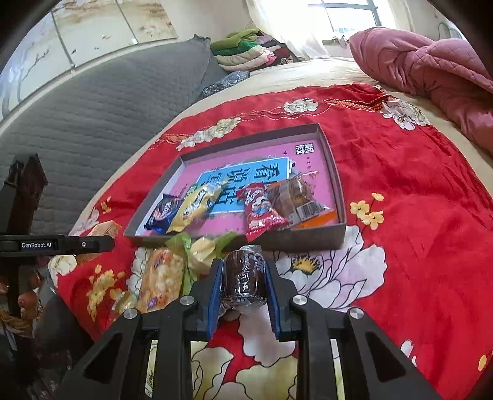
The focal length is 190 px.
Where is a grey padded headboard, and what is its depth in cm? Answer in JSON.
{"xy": [103, 134], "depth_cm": 60.1}
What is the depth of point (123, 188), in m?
0.427
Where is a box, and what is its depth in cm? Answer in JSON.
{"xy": [303, 145], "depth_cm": 29.8}
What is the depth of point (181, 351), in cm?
4.7
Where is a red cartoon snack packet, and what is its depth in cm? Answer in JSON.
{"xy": [262, 218], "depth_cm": 16.1}
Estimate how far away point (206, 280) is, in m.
0.095
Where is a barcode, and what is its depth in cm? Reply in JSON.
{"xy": [312, 209], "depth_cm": 17.0}
